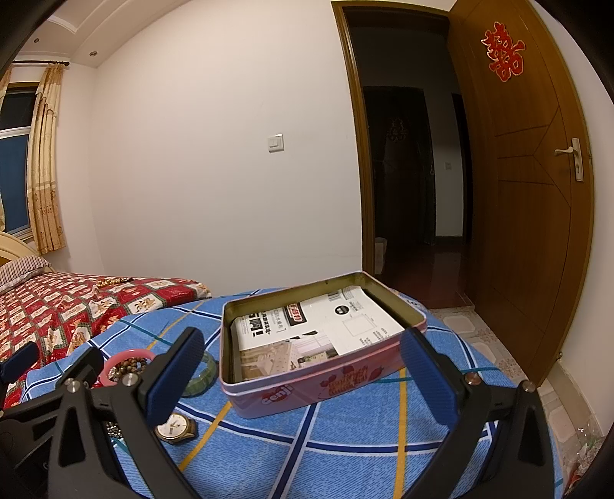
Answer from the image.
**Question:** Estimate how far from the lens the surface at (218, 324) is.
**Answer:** 12.5 in.

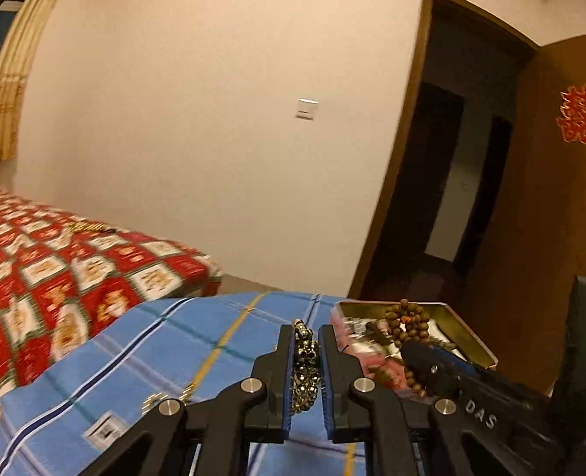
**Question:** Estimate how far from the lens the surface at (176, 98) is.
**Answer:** 48.4 in.

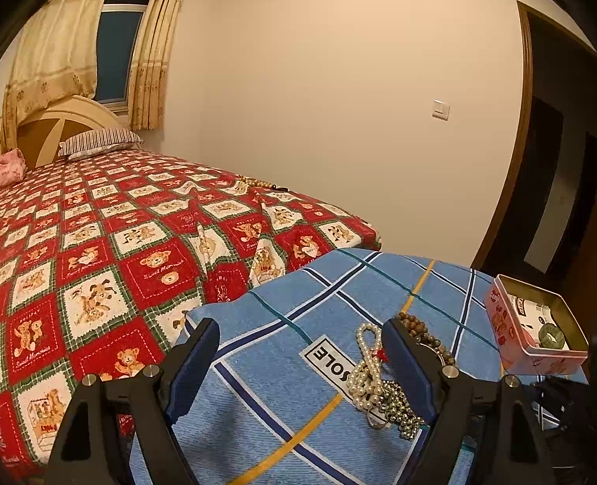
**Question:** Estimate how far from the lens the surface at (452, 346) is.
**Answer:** 8.3 in.

